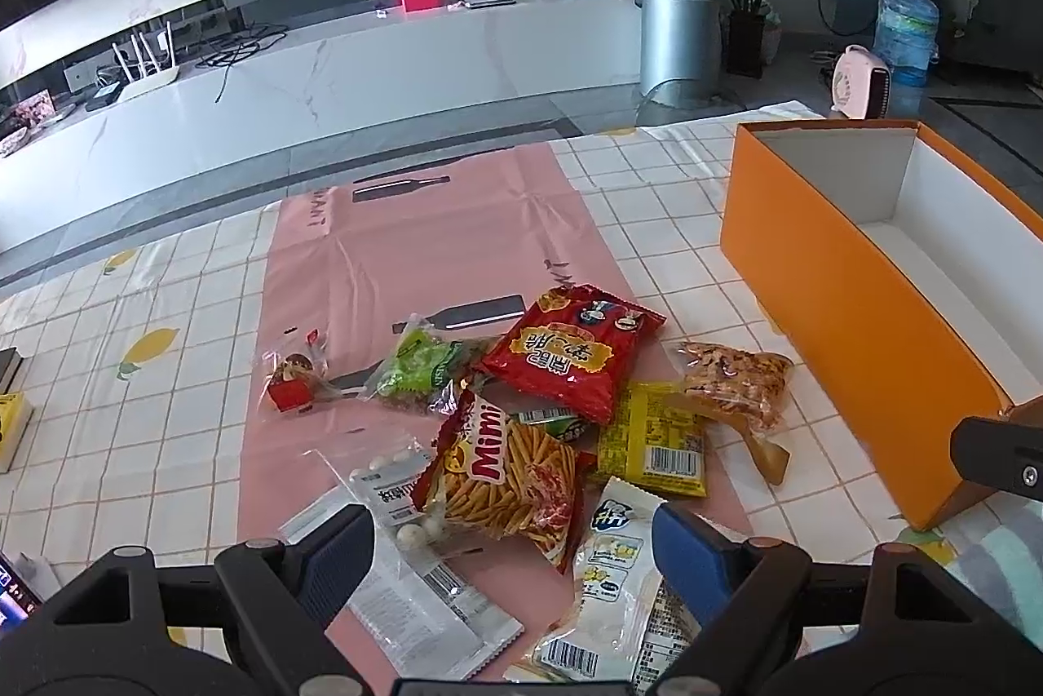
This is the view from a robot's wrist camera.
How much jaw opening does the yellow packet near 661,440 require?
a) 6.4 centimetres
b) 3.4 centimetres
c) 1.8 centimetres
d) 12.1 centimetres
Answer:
a) 6.4 centimetres
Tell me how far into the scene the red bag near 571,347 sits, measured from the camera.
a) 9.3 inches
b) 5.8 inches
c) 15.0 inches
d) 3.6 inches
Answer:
c) 15.0 inches
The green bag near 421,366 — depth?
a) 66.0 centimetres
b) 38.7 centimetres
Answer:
b) 38.7 centimetres
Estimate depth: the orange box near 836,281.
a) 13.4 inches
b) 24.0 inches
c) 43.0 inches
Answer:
a) 13.4 inches
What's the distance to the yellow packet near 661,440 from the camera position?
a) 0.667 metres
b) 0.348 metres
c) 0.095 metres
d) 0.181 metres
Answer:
b) 0.348 metres
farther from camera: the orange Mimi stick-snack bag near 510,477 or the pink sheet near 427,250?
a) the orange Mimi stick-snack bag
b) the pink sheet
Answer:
b) the pink sheet
